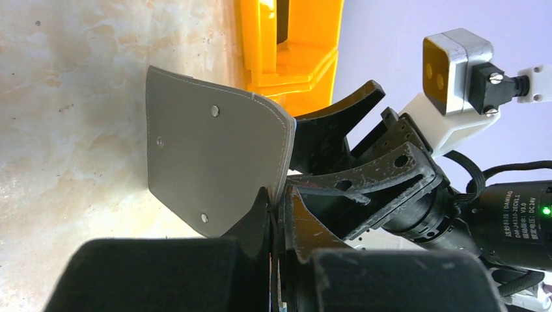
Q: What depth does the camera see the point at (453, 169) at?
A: roughly 74.2 cm
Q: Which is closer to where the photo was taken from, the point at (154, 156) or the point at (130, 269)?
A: the point at (130, 269)
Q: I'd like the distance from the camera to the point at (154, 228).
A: roughly 25.9 cm
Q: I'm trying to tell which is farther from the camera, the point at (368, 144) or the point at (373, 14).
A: the point at (373, 14)
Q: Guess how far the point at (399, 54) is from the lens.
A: roughly 75.5 cm
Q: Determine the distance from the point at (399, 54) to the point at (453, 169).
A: roughly 34.0 cm
